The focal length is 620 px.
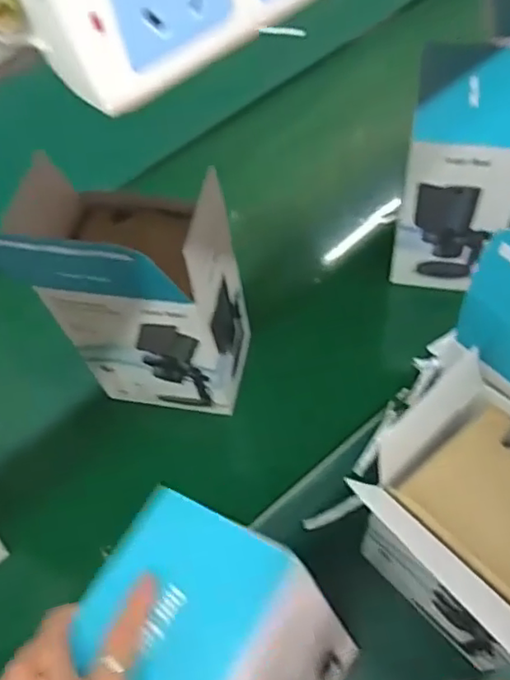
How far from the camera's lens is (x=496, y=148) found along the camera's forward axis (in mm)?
595

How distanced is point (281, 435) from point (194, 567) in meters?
0.446

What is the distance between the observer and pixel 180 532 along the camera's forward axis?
1.374ft

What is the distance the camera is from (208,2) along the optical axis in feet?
0.535

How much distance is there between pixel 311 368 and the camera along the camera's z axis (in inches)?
32.29

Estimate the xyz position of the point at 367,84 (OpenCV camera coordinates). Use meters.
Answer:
(0.296, -0.661, 1.632)

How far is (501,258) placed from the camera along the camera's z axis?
1.233 ft

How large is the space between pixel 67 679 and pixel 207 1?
0.345 metres

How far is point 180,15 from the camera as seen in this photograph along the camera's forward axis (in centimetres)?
16.1

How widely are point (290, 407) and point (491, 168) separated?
1.270 ft

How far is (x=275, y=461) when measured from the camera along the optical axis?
836 mm

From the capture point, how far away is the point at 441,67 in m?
0.637

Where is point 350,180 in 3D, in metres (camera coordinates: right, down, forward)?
(0.287, -0.472, 1.859)

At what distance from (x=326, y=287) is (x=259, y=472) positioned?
265mm

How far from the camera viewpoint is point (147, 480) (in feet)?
2.788

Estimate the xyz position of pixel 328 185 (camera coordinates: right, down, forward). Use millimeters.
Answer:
(225, -463, 1897)

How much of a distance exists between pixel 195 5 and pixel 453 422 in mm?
360
